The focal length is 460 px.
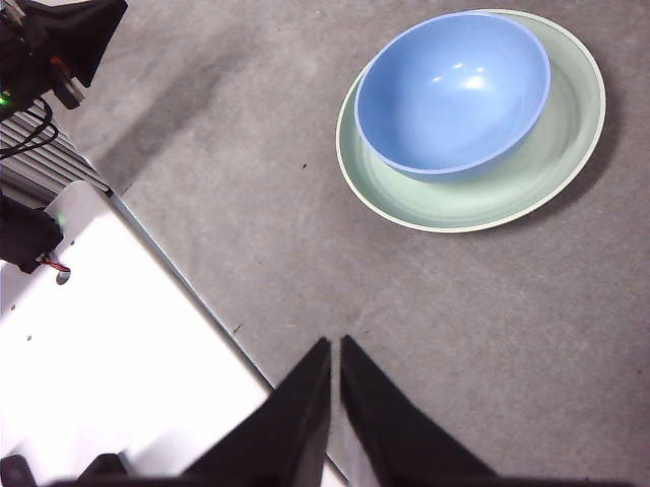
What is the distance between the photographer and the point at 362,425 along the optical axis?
84 mm

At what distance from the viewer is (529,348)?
0.992ft

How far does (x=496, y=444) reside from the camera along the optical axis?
290mm

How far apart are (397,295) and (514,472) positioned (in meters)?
0.14

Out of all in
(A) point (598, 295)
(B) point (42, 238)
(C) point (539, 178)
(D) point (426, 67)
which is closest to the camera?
(A) point (598, 295)

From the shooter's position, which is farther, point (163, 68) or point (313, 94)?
point (163, 68)

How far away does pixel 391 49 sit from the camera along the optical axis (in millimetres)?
361

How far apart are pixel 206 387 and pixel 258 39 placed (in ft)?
1.22

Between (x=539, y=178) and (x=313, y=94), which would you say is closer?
(x=539, y=178)

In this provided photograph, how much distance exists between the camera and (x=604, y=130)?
13.28 inches

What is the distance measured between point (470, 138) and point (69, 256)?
1.378 ft

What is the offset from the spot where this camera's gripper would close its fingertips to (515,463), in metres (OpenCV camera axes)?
(0.111, 0.106, 0.159)

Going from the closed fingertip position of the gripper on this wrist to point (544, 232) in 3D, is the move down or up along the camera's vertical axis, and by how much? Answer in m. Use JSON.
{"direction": "up", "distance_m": 0.036}

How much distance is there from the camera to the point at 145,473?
367mm

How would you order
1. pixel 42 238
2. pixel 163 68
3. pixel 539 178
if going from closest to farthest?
pixel 539 178 → pixel 42 238 → pixel 163 68

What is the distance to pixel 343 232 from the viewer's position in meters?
0.39

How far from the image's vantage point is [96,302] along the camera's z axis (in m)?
0.45

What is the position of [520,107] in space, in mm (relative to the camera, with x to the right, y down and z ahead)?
(139, -100, 341)

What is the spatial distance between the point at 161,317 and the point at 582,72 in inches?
15.58

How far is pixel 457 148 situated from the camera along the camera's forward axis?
36.4 centimetres

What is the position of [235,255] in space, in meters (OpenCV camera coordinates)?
(-0.089, 0.012, 0.416)

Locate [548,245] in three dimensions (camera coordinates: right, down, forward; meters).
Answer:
(0.151, 0.002, 0.321)

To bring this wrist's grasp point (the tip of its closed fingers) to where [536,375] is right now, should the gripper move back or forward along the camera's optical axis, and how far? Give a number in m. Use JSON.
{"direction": "forward", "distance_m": 0.172}

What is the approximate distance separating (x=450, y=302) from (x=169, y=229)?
0.28 meters

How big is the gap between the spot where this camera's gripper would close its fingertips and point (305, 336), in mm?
245

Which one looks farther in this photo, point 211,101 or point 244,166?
point 211,101

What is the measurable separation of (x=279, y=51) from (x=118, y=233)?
0.26 metres
